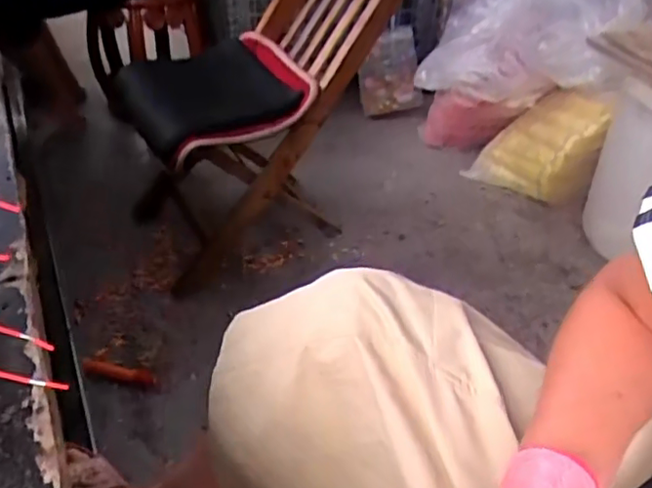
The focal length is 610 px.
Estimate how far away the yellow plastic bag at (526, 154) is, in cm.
156.6
